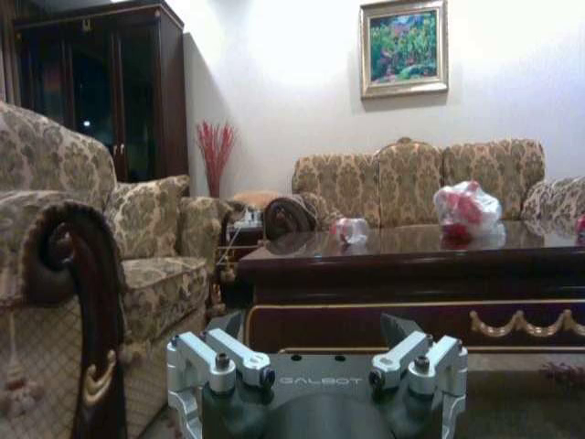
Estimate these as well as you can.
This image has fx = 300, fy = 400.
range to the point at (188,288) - 1.25 m
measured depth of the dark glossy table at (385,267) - 0.77 m
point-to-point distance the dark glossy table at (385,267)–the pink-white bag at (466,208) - 0.38 m
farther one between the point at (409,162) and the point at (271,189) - the point at (271,189)
